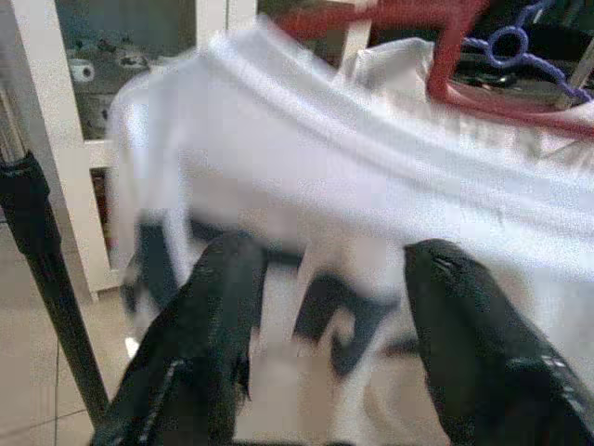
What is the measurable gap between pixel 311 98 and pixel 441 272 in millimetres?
119

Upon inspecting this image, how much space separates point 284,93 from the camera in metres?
0.173

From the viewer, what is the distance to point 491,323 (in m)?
0.064

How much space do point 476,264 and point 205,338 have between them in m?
0.056

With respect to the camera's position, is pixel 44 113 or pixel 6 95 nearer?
pixel 6 95

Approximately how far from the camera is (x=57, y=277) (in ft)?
1.046

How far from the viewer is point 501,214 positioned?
0.162 meters

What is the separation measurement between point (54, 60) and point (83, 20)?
24.0 cm

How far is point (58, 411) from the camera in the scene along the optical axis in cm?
80.5

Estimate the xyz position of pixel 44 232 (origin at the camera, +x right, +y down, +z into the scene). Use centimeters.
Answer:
(-19.8, 0.5, 28.9)

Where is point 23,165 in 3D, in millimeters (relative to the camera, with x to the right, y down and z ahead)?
(-189, -41, 255)

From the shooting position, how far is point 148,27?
0.861 meters

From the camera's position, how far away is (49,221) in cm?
29.0

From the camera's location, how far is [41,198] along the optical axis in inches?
10.82

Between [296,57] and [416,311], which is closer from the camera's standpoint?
[416,311]

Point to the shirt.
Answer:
(371, 185)

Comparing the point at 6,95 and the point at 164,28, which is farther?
the point at 164,28

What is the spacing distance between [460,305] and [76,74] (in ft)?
2.935
